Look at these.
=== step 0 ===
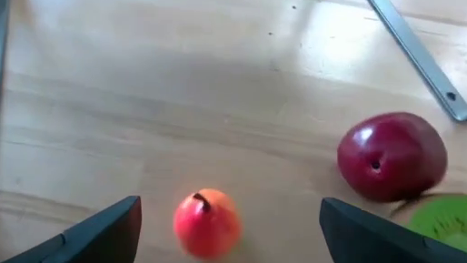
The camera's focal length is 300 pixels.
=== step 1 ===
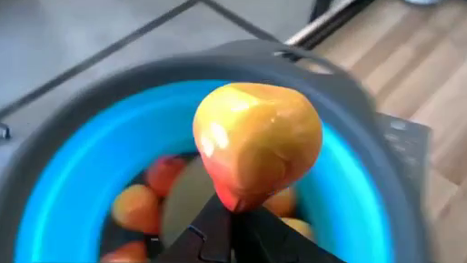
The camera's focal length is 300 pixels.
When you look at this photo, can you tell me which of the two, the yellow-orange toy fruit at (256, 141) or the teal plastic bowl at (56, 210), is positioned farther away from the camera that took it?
teal plastic bowl

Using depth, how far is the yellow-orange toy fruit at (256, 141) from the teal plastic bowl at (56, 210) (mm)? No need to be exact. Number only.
138

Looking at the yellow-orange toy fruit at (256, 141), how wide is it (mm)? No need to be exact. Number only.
34

